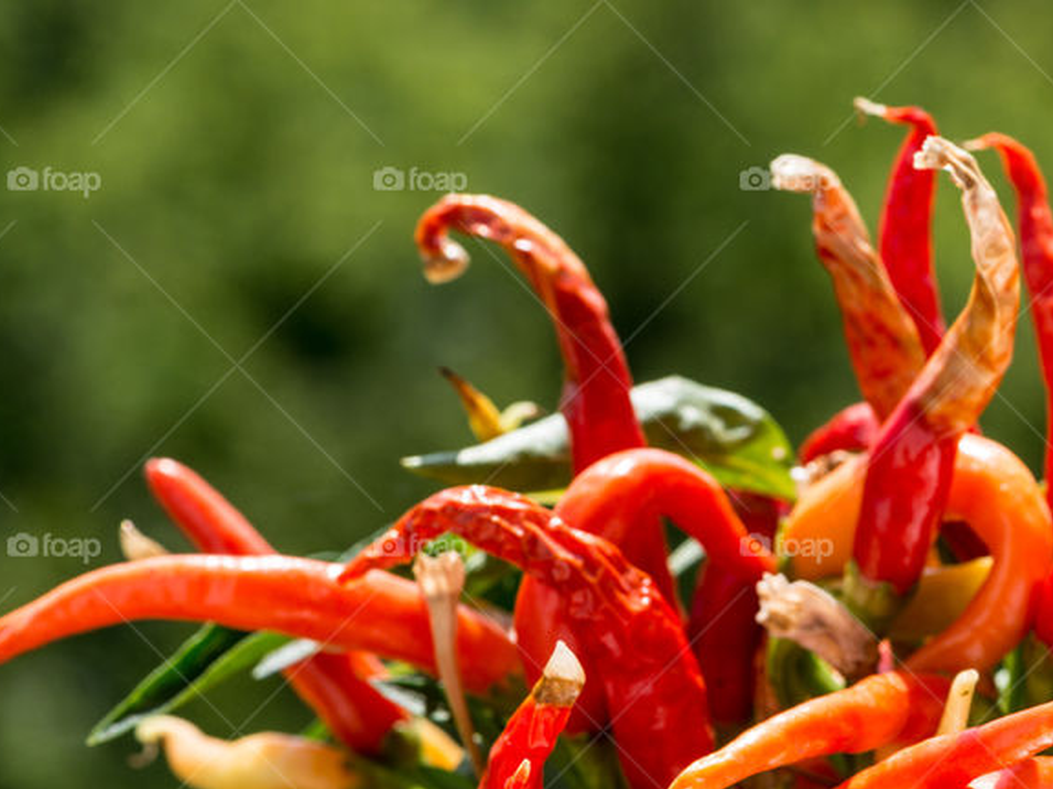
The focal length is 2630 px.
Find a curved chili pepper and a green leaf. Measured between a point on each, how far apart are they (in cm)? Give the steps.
Curved chili pepper: pixel (246, 608), depth ≈ 25.5 cm
Green leaf: pixel (663, 421), depth ≈ 28.1 cm
Gap in the image plane ≈ 4.4 cm
Depth gap = 28.1 - 25.5 = 2.6 cm
Total distance = √(gap in the image plane² + depth gap²) = √(4.4² + 2.6²) = 5.1 cm
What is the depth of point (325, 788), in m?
0.282
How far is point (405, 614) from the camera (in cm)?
26.2
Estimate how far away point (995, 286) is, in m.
0.240
